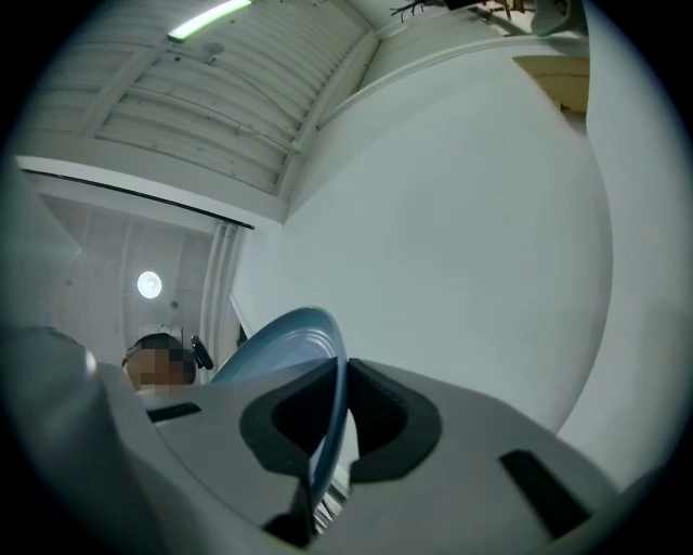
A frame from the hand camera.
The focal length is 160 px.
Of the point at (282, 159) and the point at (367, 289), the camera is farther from the point at (282, 159).
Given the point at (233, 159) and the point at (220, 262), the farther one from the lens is the point at (220, 262).
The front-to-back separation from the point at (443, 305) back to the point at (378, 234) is 20 centimeters.
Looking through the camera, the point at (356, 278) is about 65 centimeters away.
